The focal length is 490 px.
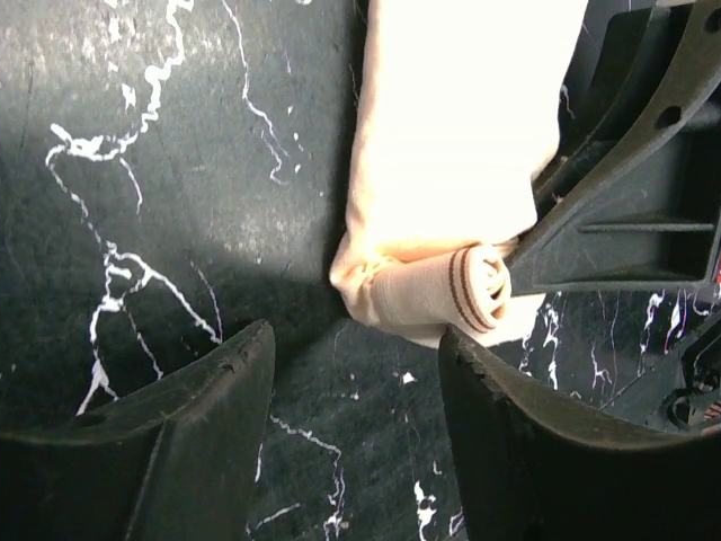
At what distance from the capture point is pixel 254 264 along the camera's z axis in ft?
0.473

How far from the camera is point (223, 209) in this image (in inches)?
5.34

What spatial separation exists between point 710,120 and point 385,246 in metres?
0.123

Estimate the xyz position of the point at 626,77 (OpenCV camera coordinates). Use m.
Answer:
(0.103, -0.075, 0.187)

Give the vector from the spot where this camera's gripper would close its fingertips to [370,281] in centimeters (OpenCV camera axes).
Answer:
(0.5, -1.6, 0.3)

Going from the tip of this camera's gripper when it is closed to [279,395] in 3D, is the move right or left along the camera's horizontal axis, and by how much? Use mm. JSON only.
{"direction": "left", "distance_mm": 24}

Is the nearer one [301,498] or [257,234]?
[257,234]

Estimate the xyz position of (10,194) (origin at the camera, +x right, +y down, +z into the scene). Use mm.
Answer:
(-77, -17, 106)

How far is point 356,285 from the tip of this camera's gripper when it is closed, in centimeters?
1.5

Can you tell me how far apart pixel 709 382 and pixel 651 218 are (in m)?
0.288

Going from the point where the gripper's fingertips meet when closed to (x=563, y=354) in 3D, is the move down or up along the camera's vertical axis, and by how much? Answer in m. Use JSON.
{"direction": "down", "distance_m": 0.026}

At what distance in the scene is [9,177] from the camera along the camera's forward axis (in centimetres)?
10.6

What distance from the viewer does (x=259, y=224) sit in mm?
143

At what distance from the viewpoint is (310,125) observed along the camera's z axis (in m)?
0.146

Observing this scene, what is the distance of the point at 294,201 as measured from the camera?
0.485 feet

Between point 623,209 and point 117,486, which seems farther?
point 623,209

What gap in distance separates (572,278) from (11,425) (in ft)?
0.596

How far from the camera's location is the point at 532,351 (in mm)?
242

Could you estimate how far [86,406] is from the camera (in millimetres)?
124

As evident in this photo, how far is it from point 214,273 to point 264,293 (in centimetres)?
1.7

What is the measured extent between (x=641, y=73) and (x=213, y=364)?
0.189 metres

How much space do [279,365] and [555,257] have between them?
10.7 cm

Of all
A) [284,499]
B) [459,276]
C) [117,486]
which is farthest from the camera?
[284,499]

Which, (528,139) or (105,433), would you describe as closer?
(105,433)

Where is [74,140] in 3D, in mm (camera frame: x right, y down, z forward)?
(-66, -30, 112)

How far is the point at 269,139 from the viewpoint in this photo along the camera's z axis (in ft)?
0.457

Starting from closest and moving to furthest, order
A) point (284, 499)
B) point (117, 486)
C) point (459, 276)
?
point (117, 486)
point (459, 276)
point (284, 499)
